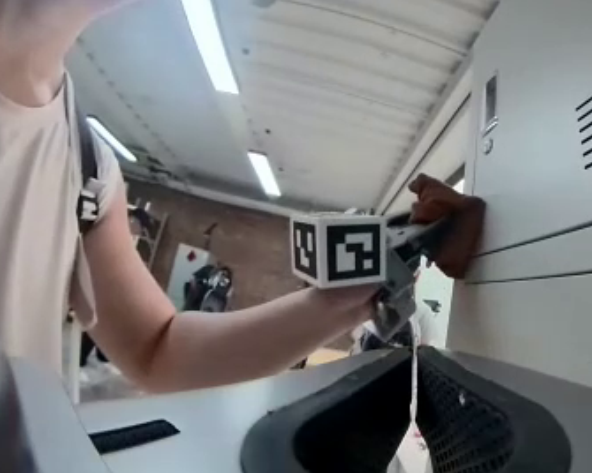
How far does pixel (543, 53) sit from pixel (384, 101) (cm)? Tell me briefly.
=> The 3D distance between pixel (384, 101) and pixel (543, 53) comes to 211.4 centimeters.
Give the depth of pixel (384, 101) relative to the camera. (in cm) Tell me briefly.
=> The camera is separated from pixel (384, 101) by 198.9 centimeters.
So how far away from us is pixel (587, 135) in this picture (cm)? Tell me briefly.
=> The distance from the camera to pixel (587, 135) is 10.0 centimeters.
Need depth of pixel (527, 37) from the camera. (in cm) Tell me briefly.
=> Measured from the camera, pixel (527, 37) is 18.1 centimeters away.
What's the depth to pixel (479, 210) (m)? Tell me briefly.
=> Seen from the camera, pixel (479, 210) lies at a depth of 0.248 meters.
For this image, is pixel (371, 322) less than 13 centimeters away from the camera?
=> no
